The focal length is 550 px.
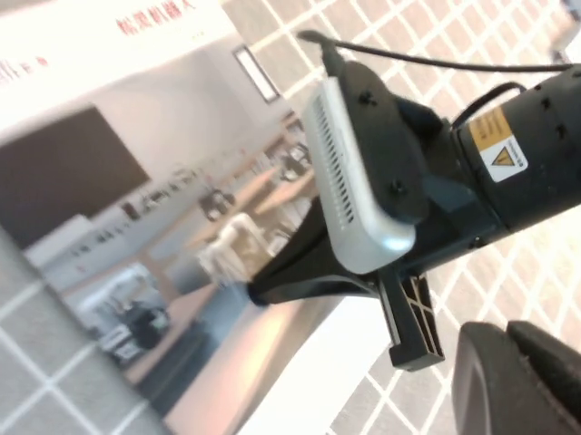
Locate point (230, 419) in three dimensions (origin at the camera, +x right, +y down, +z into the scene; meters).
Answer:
(-0.031, 0.108, 0.304)

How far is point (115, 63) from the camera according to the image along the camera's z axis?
0.34 metres

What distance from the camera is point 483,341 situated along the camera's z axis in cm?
10.1

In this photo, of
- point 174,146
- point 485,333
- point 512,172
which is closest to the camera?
point 485,333

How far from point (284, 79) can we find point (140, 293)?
0.688 feet

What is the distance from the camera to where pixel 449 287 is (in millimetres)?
450

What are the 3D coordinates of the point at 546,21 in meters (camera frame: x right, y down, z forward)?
(0.340, -0.268, 0.725)

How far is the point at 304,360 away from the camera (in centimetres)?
34.2

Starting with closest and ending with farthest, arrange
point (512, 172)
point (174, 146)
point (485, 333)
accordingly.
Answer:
point (485, 333), point (512, 172), point (174, 146)

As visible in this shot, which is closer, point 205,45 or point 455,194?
point 455,194

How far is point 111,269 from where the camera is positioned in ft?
0.97

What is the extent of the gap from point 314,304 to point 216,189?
0.10m

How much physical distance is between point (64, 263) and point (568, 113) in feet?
0.81

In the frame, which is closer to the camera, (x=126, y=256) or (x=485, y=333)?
(x=485, y=333)

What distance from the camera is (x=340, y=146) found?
8.08 inches

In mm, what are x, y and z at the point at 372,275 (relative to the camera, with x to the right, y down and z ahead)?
(45, 27, 288)

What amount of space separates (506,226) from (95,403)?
0.715 ft

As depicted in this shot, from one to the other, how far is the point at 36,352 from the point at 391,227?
189 mm

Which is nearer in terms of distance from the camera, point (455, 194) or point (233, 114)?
point (455, 194)

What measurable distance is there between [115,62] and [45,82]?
4.7 centimetres

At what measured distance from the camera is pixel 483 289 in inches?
18.57

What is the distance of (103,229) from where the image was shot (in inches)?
11.81

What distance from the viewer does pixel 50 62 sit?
1.031 feet
